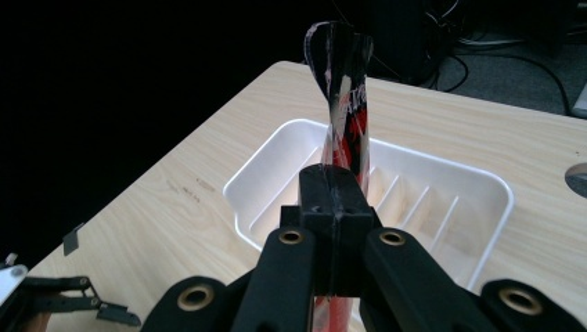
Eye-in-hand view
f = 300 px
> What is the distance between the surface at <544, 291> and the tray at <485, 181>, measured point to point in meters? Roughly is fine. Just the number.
0.11
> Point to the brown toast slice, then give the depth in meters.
Not found.
